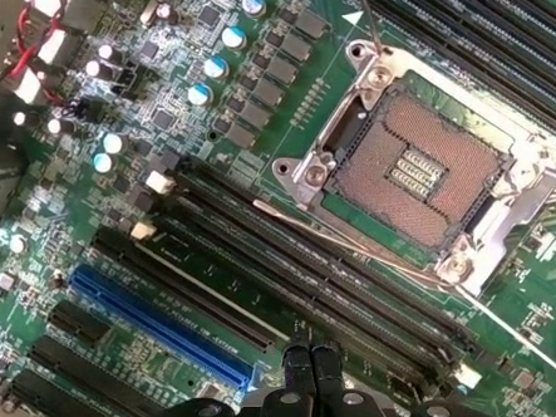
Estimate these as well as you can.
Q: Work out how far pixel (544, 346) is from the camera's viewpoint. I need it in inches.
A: 8.4
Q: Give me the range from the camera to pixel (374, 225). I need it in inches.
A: 8.3
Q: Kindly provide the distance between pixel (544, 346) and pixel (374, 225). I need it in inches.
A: 3.6
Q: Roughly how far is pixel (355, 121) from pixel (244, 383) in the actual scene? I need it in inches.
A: 4.8
